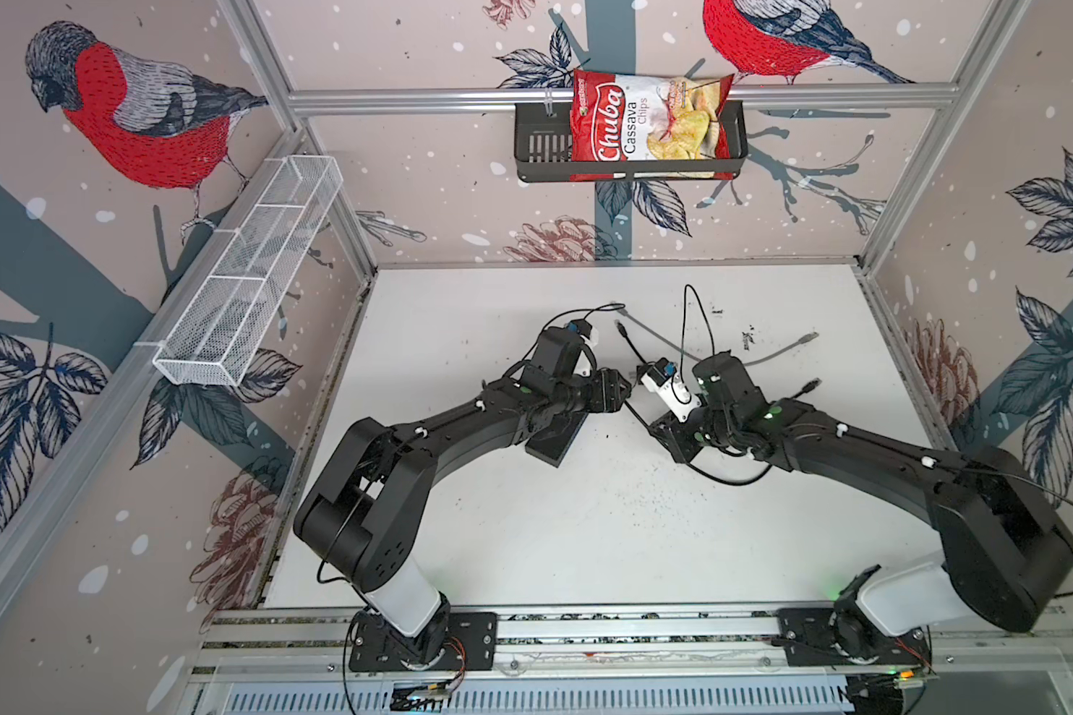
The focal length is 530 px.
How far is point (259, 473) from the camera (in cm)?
88.3
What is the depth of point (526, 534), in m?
0.841
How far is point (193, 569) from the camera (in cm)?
73.8
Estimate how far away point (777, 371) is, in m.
1.073
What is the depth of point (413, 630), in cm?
61.7
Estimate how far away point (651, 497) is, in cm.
88.4
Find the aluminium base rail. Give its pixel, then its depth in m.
(716, 640), 0.754 m
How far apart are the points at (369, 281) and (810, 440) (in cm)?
108.1
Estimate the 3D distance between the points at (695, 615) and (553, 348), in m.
0.454
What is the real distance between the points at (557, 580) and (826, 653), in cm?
39.0
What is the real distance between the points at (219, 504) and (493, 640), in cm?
45.8
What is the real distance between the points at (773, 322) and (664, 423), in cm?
45.0
